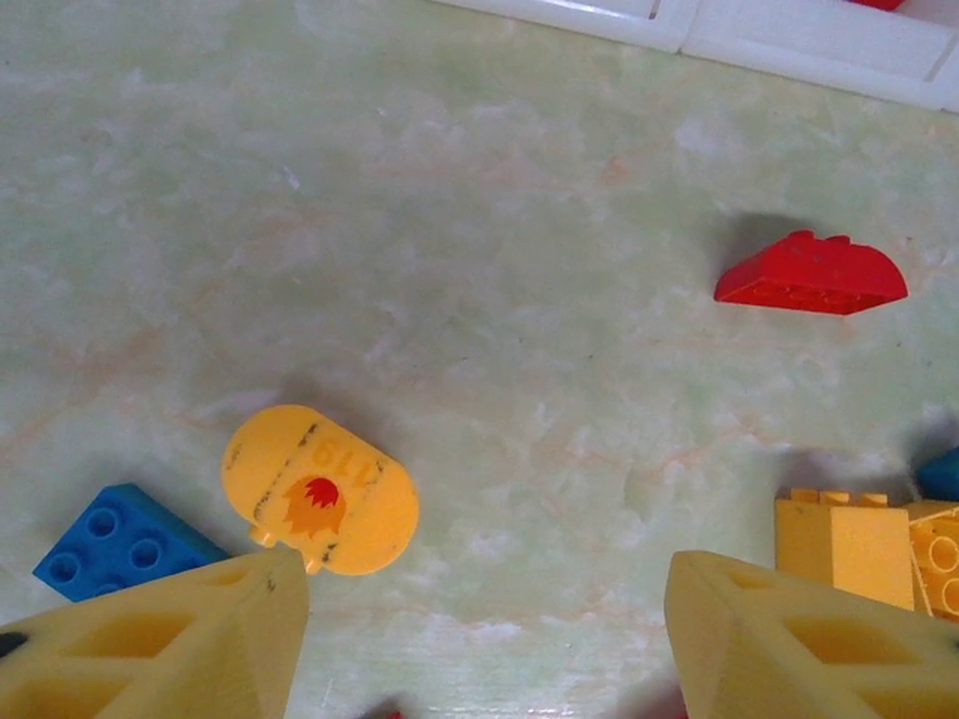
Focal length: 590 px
What direction should the gripper shift laterally to get farther from the blue brick @ (120,542)?
right
Centring the yellow brick @ (844,548) horizontally in the frame: does it need to travel right or left?
left
